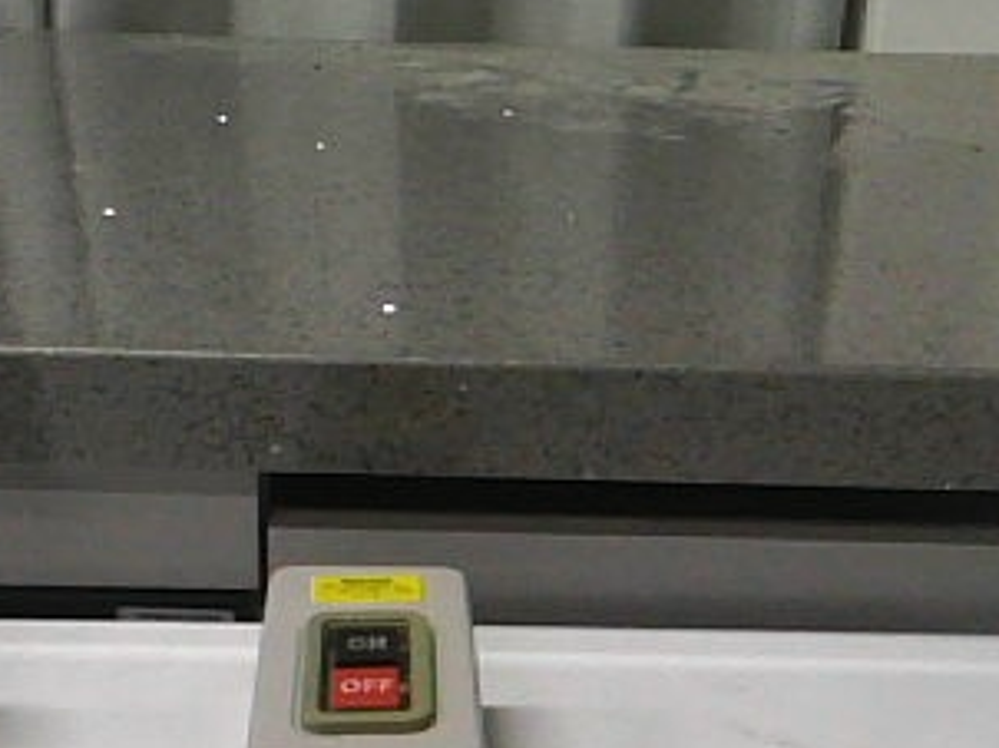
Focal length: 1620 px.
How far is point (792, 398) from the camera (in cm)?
50.0
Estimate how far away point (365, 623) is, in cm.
43.7
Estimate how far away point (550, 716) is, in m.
0.494
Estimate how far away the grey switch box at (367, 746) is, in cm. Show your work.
Physical size: about 5.6 cm
Endpoints: (249, 746), (484, 746)
Size in pixels = 484 - 249 = 235 px
Depth = focal length * physical size / size in pixels = 1620 * 5.6 / 235 = 38.6 cm
